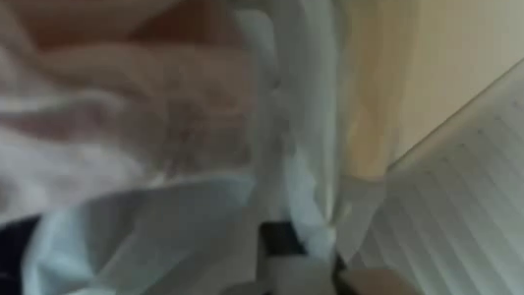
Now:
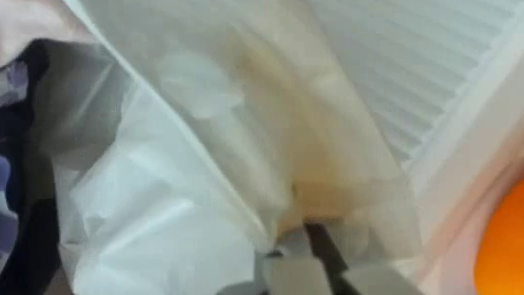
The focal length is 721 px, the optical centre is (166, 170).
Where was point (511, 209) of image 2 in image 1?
out of view
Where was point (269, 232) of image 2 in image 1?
moved
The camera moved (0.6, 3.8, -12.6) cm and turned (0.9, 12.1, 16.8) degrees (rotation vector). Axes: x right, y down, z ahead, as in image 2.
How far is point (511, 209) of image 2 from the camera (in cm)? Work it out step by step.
Match in image 1: out of view, so can't triangulate
Depth by eye ~ 24.1 cm
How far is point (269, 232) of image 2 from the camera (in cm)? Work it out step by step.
Match in image 1: it moved, so can't triangulate
Depth by eye ~ 14.2 cm
